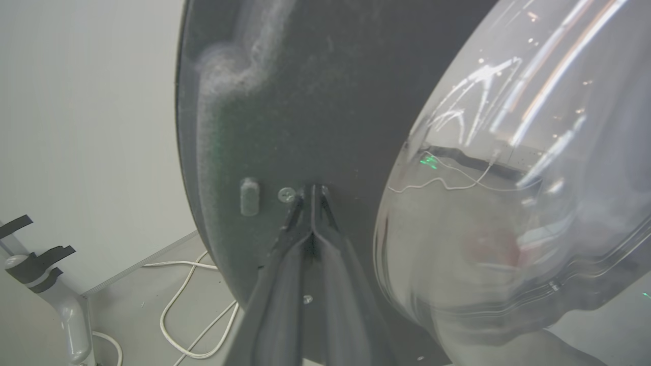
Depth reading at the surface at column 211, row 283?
701 mm.
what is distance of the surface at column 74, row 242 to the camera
599 mm.
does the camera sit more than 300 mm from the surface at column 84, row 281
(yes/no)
Yes.
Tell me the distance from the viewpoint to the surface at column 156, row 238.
745 mm.
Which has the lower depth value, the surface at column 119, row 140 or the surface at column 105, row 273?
The surface at column 119, row 140.
